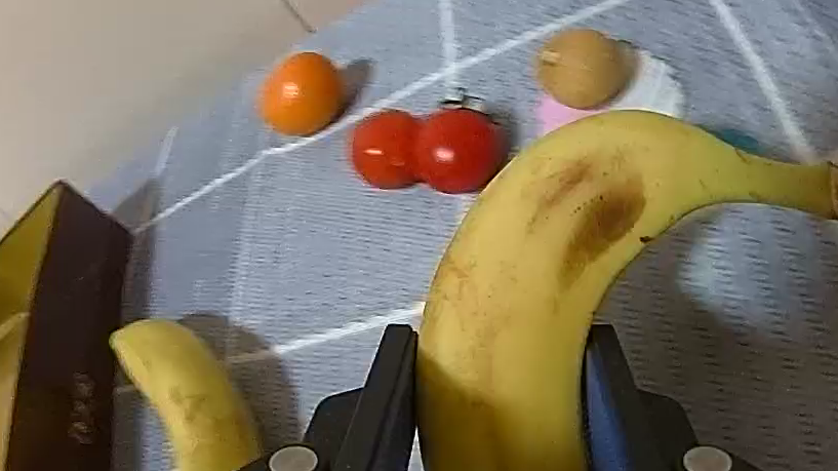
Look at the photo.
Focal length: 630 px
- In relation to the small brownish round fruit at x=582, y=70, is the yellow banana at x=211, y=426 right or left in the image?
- Left.
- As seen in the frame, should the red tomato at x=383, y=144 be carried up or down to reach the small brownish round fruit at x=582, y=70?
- Up.
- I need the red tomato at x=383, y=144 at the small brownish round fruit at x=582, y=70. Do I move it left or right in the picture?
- Right.
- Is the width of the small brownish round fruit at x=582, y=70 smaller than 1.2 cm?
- No.
